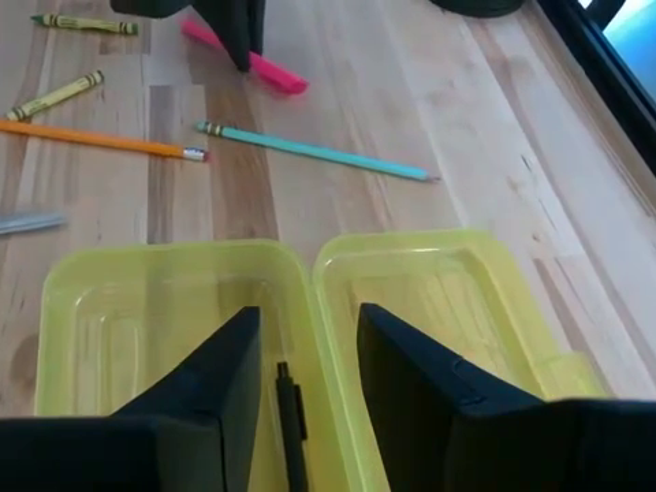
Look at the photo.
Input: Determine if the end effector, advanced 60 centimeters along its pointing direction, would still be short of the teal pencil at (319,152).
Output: No.
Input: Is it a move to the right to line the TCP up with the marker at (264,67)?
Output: No.
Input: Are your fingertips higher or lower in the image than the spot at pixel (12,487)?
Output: Higher.
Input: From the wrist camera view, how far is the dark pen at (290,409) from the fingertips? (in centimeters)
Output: 15.0 centimeters.
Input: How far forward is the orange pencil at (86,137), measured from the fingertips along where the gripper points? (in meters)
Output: 0.235 meters.
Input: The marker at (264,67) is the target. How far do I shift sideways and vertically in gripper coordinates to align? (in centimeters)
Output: Left 1.2 centimeters, then up 6.5 centimeters.
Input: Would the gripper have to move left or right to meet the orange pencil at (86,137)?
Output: Left.
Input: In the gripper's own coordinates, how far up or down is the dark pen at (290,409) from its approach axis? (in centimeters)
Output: Down 11.3 centimeters.
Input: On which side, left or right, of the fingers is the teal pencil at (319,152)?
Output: Right.
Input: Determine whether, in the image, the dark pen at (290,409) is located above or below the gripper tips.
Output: Below.
